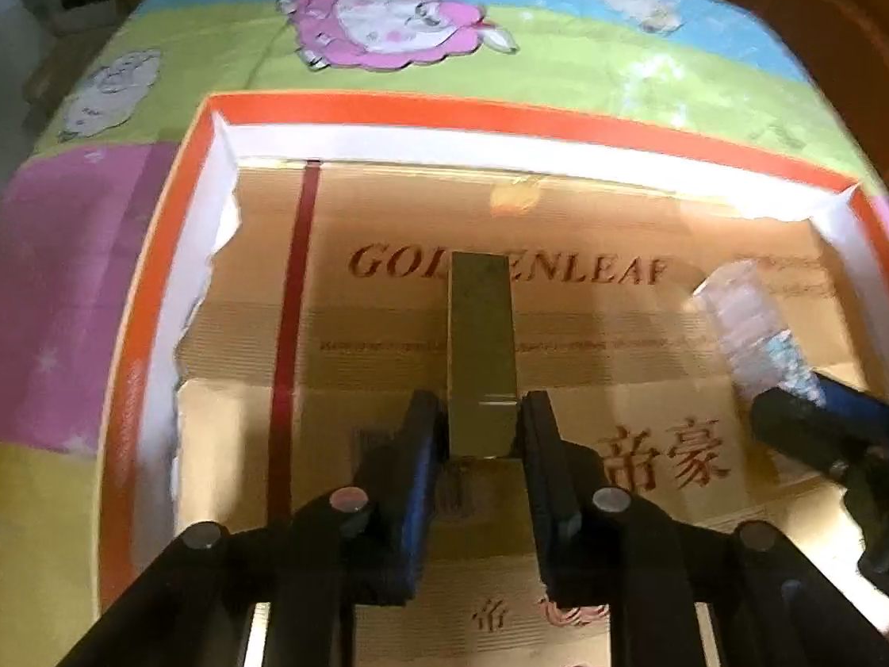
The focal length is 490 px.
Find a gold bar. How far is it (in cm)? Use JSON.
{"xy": [483, 338], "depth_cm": 12.6}
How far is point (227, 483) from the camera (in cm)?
10.5
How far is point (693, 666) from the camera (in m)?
0.042
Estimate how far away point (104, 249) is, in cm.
13.3
